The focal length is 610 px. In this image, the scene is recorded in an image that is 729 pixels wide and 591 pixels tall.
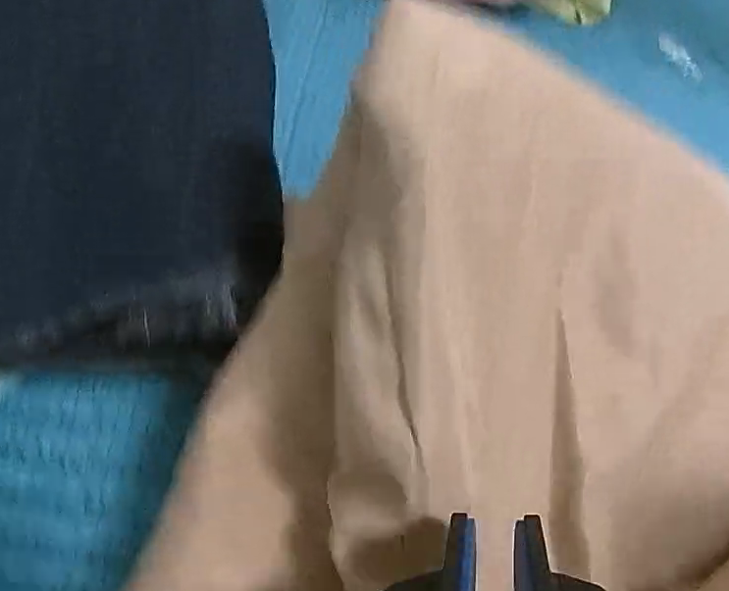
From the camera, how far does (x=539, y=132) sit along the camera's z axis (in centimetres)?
16.6

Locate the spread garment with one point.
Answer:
[539, 301]

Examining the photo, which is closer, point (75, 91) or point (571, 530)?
point (571, 530)

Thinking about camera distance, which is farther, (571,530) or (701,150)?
(701,150)

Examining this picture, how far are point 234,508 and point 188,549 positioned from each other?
1.8cm

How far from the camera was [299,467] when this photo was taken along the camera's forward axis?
16.0 cm

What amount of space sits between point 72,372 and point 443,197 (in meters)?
0.182

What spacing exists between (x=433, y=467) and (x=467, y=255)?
0.053m

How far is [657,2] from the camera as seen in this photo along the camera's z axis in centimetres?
65.4

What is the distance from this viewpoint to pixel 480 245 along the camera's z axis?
0.490 feet

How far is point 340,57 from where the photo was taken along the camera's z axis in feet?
1.354

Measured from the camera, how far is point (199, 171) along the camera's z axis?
0.222 metres

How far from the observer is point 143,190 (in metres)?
0.216

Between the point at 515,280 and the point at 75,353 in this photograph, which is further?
the point at 75,353

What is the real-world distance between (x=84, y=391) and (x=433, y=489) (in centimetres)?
17.6

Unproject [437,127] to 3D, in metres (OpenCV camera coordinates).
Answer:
(0.017, -0.043, 0.149)

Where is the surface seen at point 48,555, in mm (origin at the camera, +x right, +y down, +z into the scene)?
(-127, 92, 194)

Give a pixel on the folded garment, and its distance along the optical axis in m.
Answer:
(38, 144), 0.226 m

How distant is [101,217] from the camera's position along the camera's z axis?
0.212 m
